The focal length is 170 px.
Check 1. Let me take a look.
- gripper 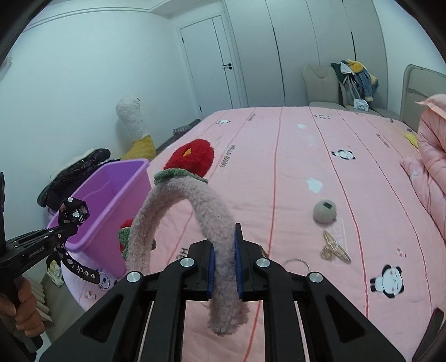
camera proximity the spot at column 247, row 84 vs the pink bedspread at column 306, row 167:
The pink bedspread at column 306, row 167
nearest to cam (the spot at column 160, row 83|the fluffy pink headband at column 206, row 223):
The fluffy pink headband at column 206, row 223
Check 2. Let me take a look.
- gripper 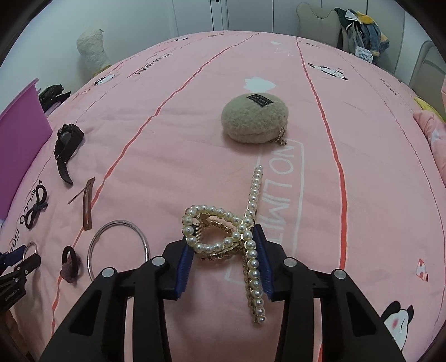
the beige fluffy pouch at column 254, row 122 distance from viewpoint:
14.7 cm
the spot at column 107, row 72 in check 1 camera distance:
128.1 cm
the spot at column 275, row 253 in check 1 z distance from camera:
37.6 cm
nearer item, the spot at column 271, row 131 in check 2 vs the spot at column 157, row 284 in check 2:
The spot at column 157, row 284 in check 2
